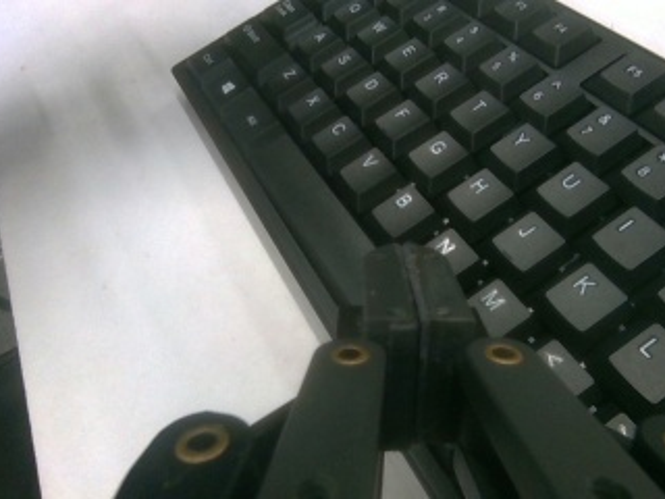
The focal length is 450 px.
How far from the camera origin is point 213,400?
135 millimetres

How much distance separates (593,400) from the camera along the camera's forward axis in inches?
3.61

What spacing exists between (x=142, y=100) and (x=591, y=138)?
0.629ft

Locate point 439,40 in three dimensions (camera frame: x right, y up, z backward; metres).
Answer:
(0.038, 0.074, -0.157)

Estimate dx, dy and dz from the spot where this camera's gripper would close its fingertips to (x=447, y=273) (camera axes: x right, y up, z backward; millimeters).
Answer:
(6, 2, 26)

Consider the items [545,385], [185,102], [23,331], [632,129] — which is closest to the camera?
[545,385]

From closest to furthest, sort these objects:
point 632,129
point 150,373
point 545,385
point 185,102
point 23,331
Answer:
1. point 545,385
2. point 632,129
3. point 150,373
4. point 23,331
5. point 185,102

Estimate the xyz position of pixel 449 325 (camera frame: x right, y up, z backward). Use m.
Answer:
(0.019, -0.012, -0.072)

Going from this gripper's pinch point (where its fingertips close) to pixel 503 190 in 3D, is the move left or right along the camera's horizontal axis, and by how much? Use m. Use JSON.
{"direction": "right", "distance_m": 0.030}

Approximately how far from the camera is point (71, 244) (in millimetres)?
183

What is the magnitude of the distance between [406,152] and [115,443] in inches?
4.85

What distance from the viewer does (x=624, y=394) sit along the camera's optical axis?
3.58 inches

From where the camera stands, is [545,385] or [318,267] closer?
[545,385]

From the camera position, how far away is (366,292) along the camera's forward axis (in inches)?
3.18

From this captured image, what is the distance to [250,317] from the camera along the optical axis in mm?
146

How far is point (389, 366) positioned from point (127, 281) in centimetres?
12.4

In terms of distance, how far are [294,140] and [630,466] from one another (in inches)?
5.41

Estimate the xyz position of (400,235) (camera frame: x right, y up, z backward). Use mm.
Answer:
(19, 4, -123)

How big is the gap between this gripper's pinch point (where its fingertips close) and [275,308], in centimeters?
4.9

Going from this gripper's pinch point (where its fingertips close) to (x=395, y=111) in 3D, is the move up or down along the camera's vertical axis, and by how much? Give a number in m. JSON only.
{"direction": "up", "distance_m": 0.051}

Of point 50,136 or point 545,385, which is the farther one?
point 50,136

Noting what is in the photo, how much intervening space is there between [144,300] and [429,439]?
11.8cm

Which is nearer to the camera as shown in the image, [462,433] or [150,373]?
[462,433]

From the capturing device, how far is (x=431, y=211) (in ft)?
0.404

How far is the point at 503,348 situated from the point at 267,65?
0.148 metres

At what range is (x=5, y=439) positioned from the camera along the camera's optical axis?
9.19 inches

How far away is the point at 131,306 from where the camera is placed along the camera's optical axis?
0.526 ft
